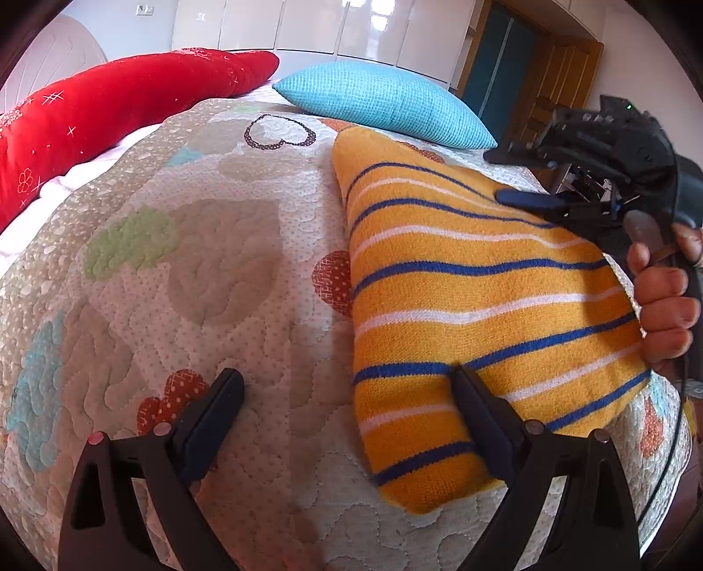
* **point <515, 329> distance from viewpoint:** 4.1 inches
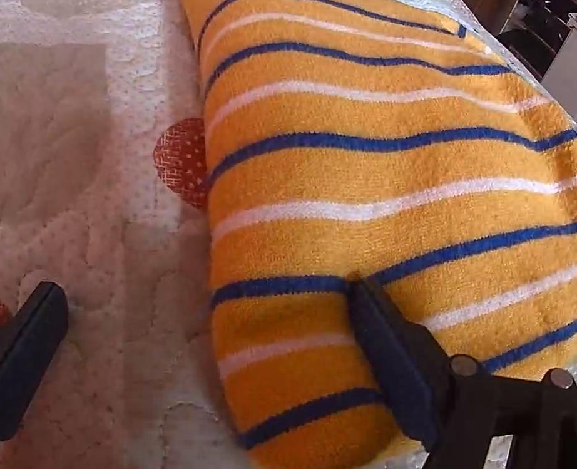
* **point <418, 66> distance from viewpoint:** 5.8 inches
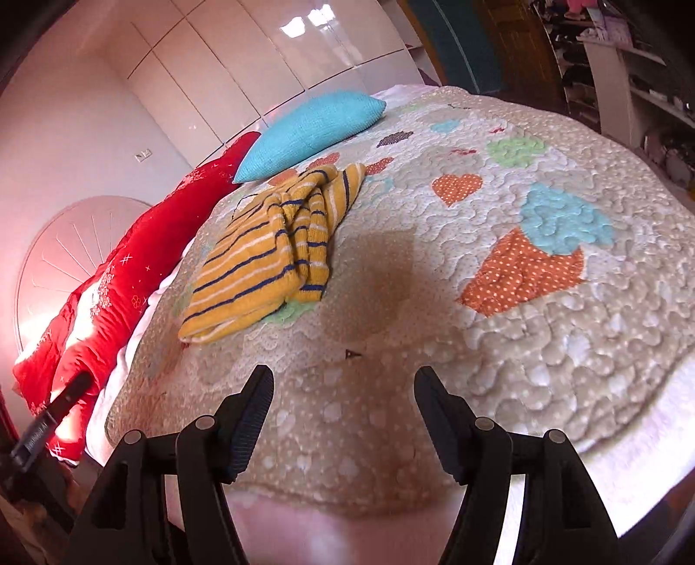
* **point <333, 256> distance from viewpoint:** 10.6 inches
